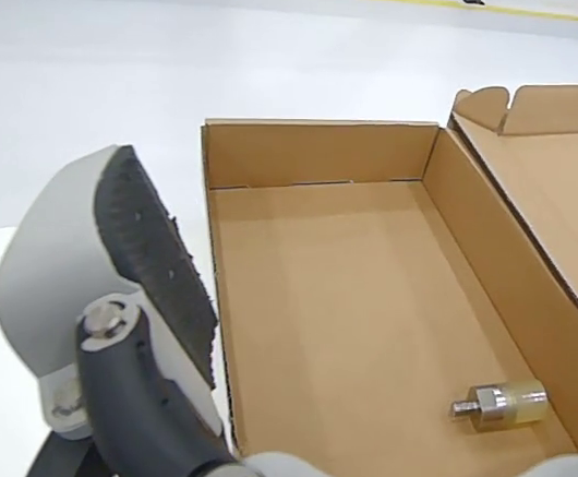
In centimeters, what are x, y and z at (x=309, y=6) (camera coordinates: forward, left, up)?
(244.6, -7.7, 111.2)

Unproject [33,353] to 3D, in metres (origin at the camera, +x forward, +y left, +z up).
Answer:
(0.098, 0.041, -0.018)

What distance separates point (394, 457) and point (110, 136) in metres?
1.460

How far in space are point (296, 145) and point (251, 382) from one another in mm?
194

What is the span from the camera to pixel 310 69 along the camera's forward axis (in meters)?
2.006

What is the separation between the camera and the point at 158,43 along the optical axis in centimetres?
200.5

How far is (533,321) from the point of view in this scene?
1.157 feet

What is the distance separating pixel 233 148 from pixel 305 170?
0.066m

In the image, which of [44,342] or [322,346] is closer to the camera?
[44,342]

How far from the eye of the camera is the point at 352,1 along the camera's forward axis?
100.95 inches

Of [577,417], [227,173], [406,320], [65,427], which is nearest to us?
[65,427]

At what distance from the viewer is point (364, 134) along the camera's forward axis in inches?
17.79

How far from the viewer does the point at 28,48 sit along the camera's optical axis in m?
1.869

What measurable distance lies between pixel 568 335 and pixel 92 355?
31.6cm

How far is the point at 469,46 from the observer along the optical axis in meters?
2.366

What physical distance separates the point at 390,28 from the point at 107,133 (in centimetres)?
143.6

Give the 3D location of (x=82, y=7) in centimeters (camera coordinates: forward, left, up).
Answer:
(212.1, 80.0, 89.3)

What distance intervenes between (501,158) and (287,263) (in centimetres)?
20.4

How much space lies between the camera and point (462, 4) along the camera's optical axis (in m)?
2.766

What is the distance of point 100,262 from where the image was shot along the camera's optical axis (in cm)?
9.3

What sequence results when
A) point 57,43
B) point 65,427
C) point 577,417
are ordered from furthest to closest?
point 57,43
point 577,417
point 65,427

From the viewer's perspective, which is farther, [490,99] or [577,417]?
[490,99]

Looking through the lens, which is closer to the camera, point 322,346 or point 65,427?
point 65,427
